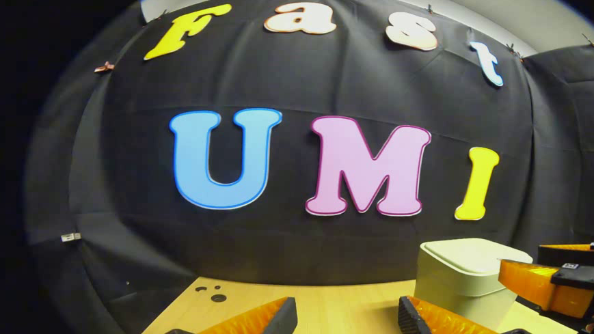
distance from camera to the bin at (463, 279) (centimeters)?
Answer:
20.1 centimeters or so.
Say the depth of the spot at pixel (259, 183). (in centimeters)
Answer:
It's 60.7 centimeters away.
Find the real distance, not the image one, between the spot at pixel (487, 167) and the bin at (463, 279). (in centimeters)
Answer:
Roughly 58.3 centimeters.
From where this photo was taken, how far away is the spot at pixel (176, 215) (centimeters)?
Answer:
Somewhere near 61.6 centimeters.
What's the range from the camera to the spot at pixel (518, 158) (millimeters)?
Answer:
About 528 millimeters from the camera.
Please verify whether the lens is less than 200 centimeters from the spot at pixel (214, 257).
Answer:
yep
